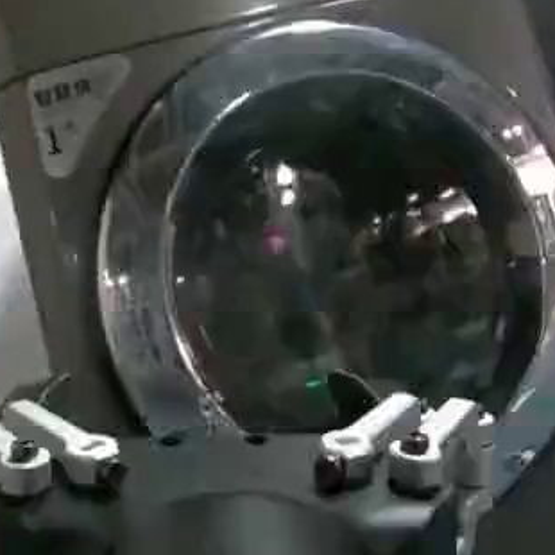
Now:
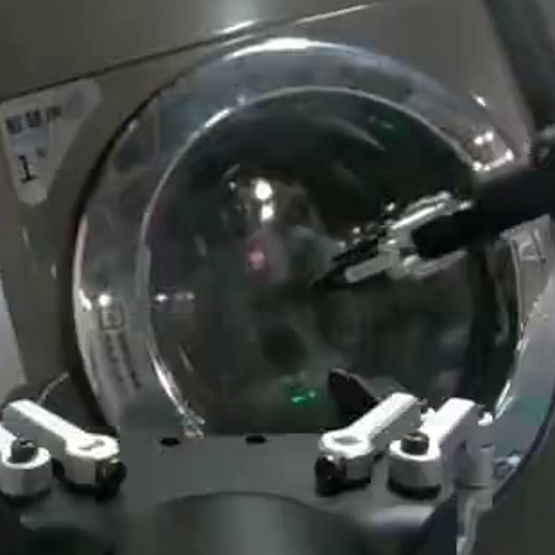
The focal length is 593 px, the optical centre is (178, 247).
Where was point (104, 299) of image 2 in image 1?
[127, 281]
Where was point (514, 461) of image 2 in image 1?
[528, 456]
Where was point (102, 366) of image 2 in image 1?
[126, 347]
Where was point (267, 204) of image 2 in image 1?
[289, 189]
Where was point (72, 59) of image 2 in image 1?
[101, 35]
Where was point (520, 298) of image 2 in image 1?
[544, 293]
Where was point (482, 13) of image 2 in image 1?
[516, 2]
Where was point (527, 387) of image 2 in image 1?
[546, 382]
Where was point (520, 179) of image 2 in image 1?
moved
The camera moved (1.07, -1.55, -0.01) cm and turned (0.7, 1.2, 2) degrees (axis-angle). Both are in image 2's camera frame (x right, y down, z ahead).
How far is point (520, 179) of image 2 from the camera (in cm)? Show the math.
In image 1: it moved, so can't triangulate
Depth by eye ≈ 37.0 cm
